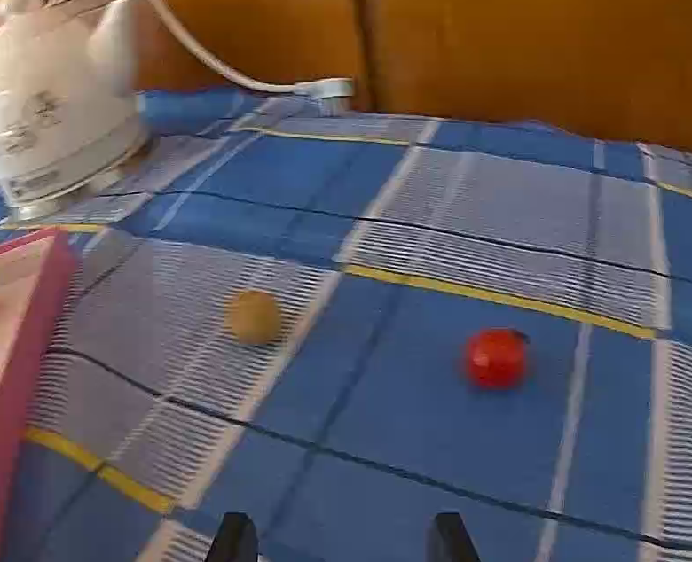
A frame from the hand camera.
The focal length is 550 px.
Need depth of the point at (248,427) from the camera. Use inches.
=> 8.6 inches.
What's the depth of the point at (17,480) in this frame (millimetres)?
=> Close to 199 millimetres.
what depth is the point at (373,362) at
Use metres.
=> Approximately 0.240 metres.
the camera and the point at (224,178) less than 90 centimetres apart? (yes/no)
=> Yes.
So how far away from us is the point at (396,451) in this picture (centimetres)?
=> Approximately 20.3 centimetres.
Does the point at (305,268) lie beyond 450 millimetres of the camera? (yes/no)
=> No.
